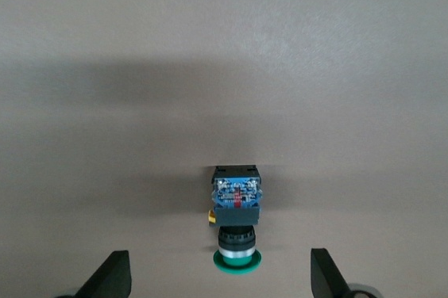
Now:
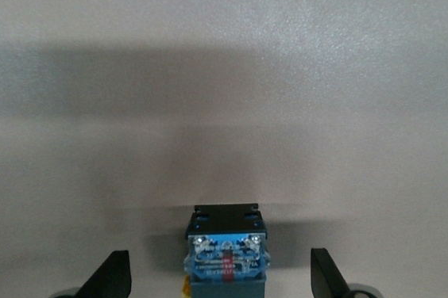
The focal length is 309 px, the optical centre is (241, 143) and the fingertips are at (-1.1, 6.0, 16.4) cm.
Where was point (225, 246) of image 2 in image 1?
[235, 185]
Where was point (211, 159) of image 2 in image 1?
[226, 135]
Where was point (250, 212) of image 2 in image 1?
[250, 169]
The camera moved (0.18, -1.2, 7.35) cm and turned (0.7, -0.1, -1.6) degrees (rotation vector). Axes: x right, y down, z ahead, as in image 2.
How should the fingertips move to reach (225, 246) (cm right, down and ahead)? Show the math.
Same point in image 1: (235, 185)
Lens distortion: small
Corrected for the turn = (235, 185) rotated by (-0.7, 0.1, 1.6) degrees = (234, 189)
Disparity in y = 189 - 246 = -57 px
Pixels from centre = 189 - 143 = 46 px
Depth = (focal length · move down - pixels from centre · move ahead) / disparity = (309 · (-1.2) - 46 · 7.35) / (-57) = (-370.8 - 338.1) / (-57) = -708.9 / (-57) = 12.4 cm
Right of the camera = (x - centre x) · depth / focal length = (225 - 241) · 12.4 / 309 = -0.6 cm
Down from the camera = (y - centre y) · depth / focal length = (246 - 143) · 12.4 / 309 = 4.1 cm
Offset = (right, down, depth) - fingertips = (-0.6, 4.1, 12.4) - (-1.1, 6.0, 16.4) = (0.5, -1.9, -4.0) cm
Is that point where the fingertips would close? no
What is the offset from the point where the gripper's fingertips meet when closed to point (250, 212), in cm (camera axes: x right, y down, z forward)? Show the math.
Same point in image 1: (250, 169)
Lens distortion: small
Corrected for the turn = (250, 169) rotated by (-0.7, 0.1, 1.6) degrees = (250, 173)
Disparity in y = 173 - 212 = -39 px
Pixels from centre = 173 - 143 = 30 px
Depth = (focal length · move down - pixels from centre · move ahead) / disparity = (309 · (-1.2) - 30 · 7.35) / (-39) = (-370.8 - 220.5) / (-39) = -591.3 / (-39) = 15.2 cm
Right of the camera = (x - centre x) · depth / focal length = (250 - 241) · 15.2 / 309 = 0.4 cm
Down from the camera = (y - centre y) · depth / focal length = (212 - 143) · 15.2 / 309 = 3.4 cm
Offset = (right, down, depth) - fingertips = (0.4, 3.4, 15.2) - (-1.1, 6.0, 16.4) = (1.5, -2.6, -1.2) cm
Is that point where the fingertips would close? no
